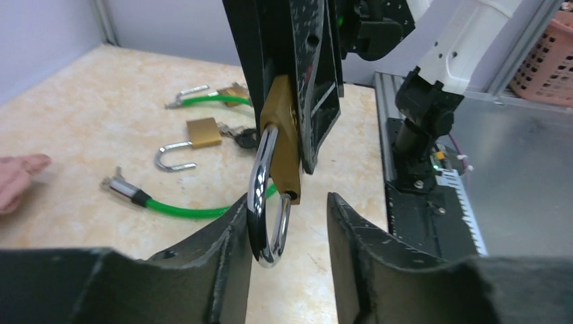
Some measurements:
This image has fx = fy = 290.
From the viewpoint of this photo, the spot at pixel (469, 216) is 438 mm away.
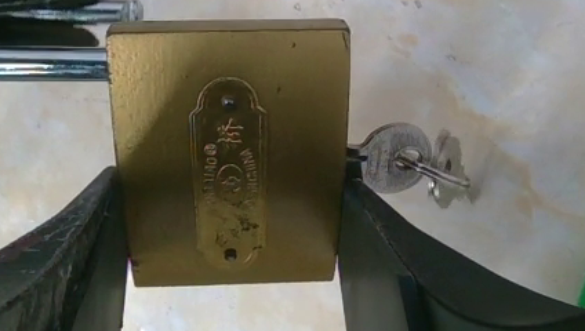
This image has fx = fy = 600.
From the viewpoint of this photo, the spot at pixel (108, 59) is 120 mm away.
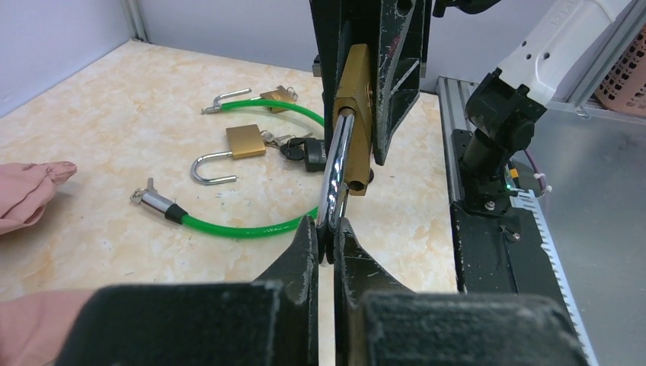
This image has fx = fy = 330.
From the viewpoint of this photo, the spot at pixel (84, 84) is 603 mm away.
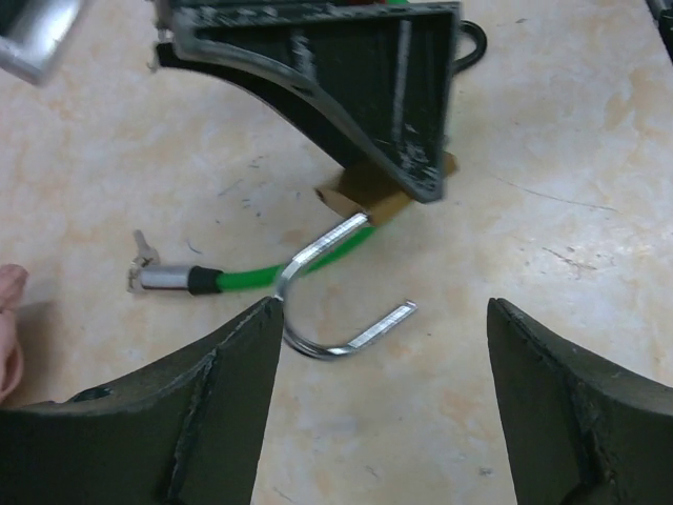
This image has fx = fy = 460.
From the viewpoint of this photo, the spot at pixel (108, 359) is 357 mm away.
